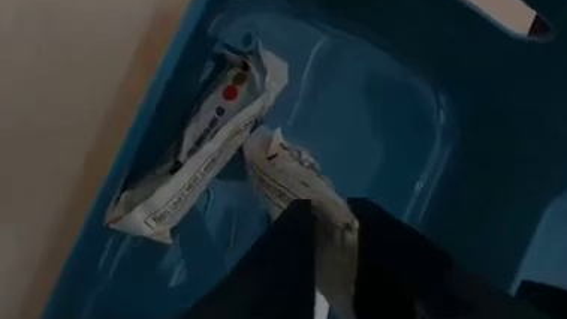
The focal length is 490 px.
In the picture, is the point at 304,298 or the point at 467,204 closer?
the point at 304,298

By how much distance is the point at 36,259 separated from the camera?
0.521ft

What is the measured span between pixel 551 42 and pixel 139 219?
0.439 ft

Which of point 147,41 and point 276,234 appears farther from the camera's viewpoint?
point 147,41

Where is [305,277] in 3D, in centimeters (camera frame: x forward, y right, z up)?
(7.3, 0.3, -1.7)

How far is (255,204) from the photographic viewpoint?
0.591ft

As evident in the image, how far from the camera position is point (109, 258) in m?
0.164

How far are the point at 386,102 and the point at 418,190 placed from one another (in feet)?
0.131

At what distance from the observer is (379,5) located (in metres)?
0.158

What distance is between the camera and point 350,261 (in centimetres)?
9.3

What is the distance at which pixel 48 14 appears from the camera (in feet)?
0.480

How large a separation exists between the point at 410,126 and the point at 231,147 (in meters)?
0.079

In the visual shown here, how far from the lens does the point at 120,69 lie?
0.514 feet

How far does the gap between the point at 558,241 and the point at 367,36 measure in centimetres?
47.1

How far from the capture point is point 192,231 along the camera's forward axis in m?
0.173

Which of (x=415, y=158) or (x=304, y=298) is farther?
(x=415, y=158)

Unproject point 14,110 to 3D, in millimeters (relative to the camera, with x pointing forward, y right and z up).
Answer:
(148, -84, 15)
